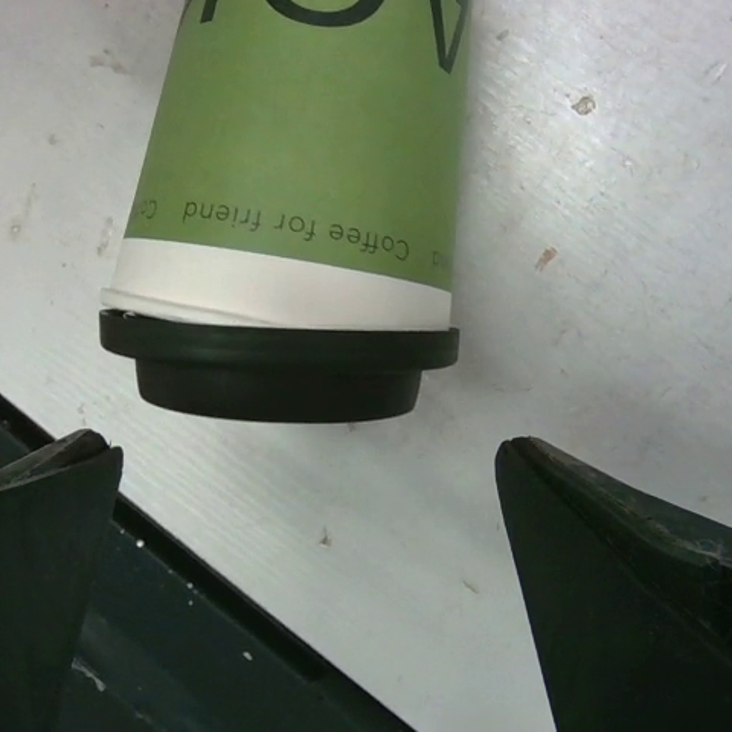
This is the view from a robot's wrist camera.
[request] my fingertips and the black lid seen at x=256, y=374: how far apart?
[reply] Looks like 2.5 cm.
